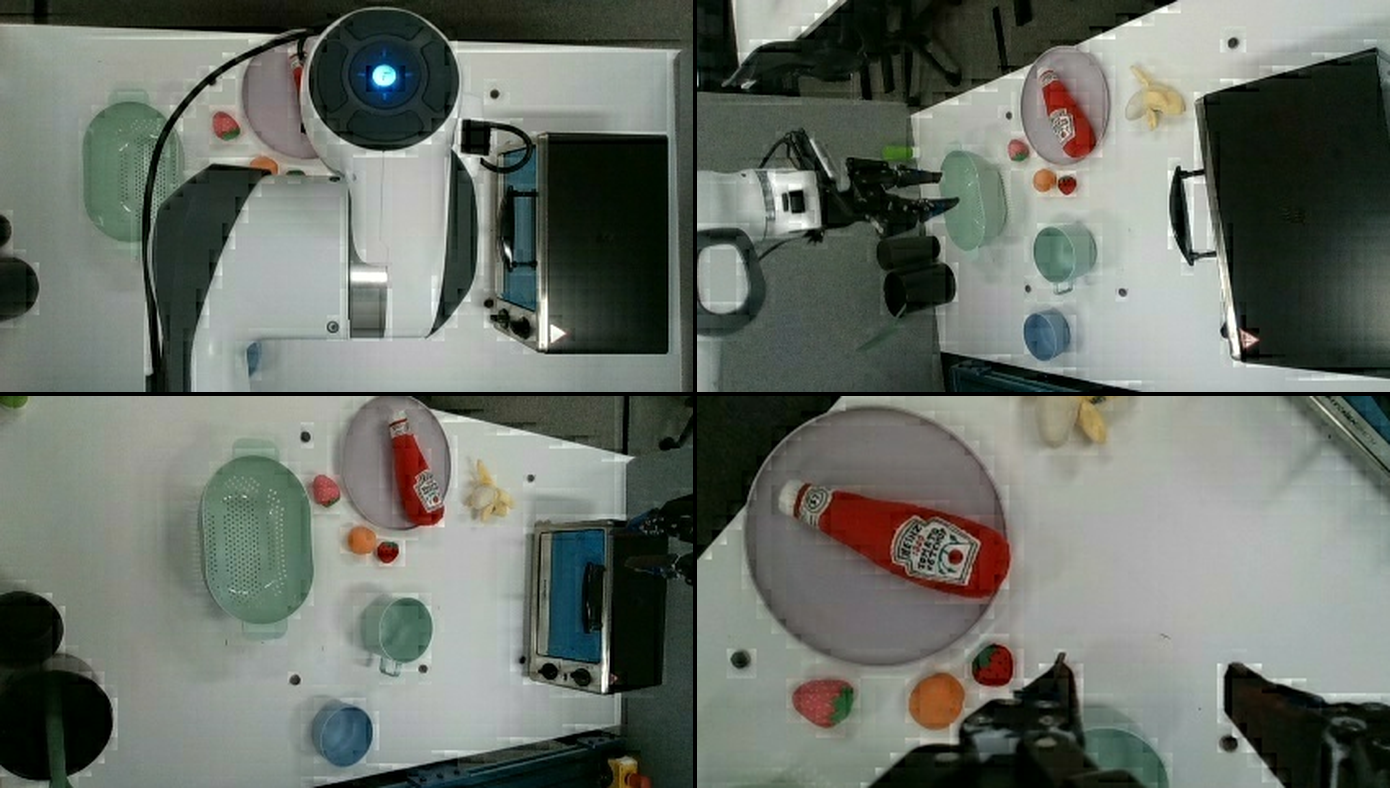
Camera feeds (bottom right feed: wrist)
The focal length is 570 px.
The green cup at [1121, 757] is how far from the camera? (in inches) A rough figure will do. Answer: It's roughly 22 in from the lens.
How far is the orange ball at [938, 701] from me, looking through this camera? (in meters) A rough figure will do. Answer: Roughly 0.57 m.
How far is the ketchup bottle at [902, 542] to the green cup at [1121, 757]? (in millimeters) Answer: The distance is about 289 mm.
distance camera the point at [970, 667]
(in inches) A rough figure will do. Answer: Its depth is about 22 in.
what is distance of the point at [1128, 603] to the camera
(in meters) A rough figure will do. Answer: I'd say 0.57 m.
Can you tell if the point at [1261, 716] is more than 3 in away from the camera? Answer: yes
